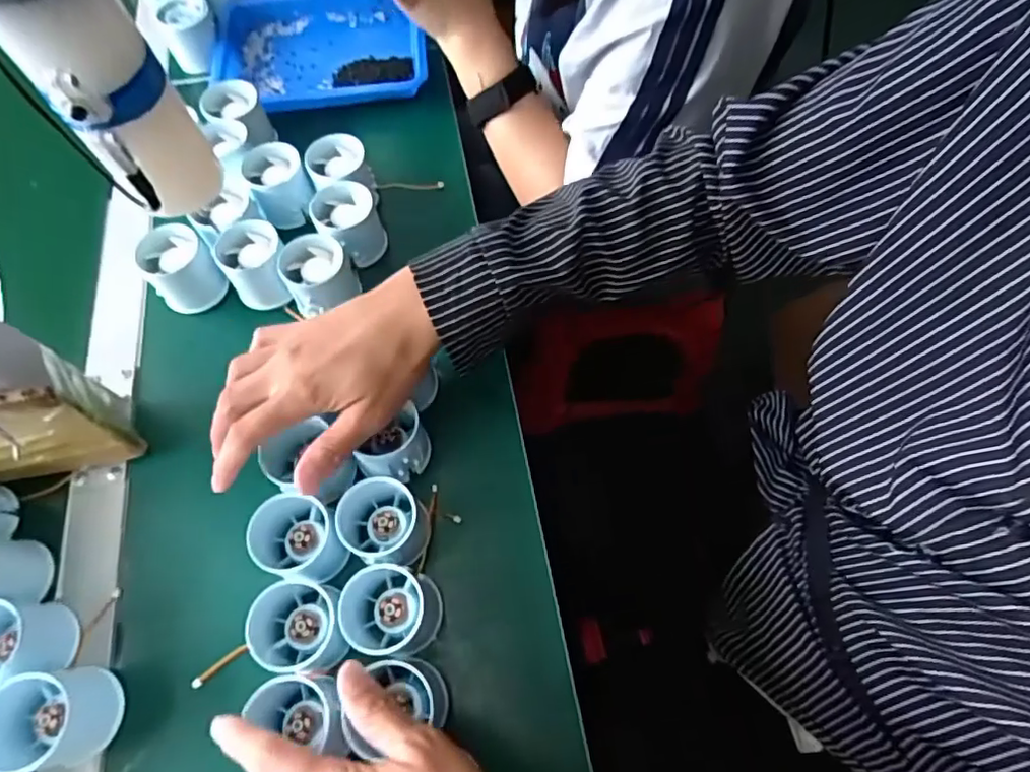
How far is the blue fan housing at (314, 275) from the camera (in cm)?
49.1
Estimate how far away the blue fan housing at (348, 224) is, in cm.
50.7
